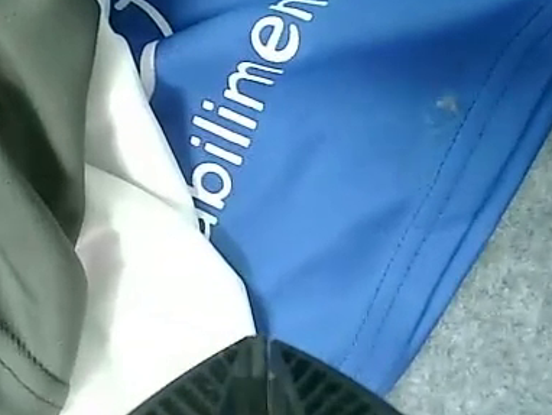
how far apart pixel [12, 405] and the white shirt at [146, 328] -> 46 millimetres.
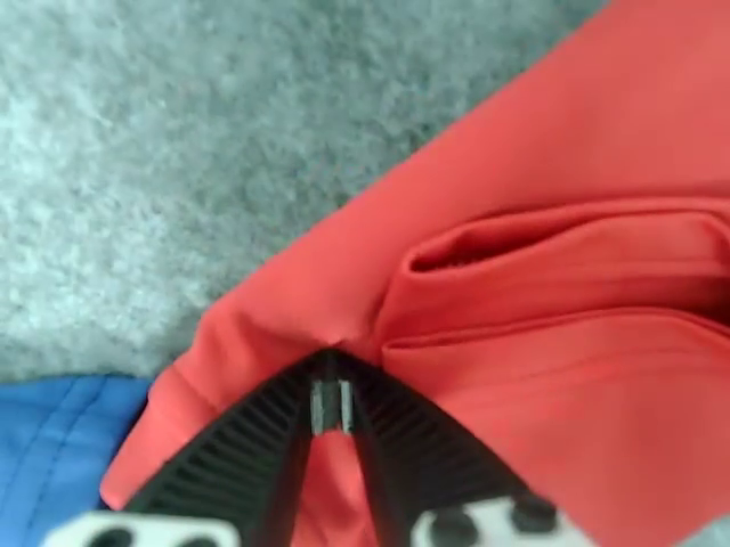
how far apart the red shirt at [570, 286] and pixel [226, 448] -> 75 millimetres.
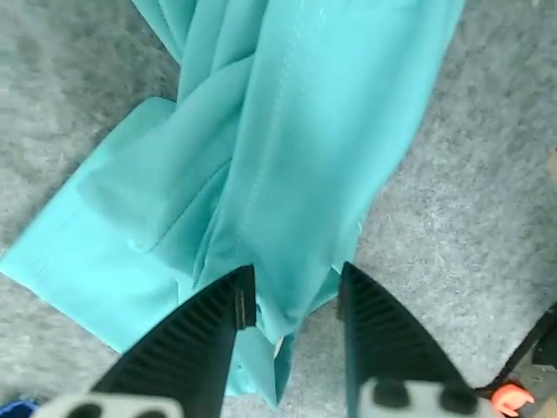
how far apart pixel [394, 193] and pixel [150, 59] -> 117 millimetres.
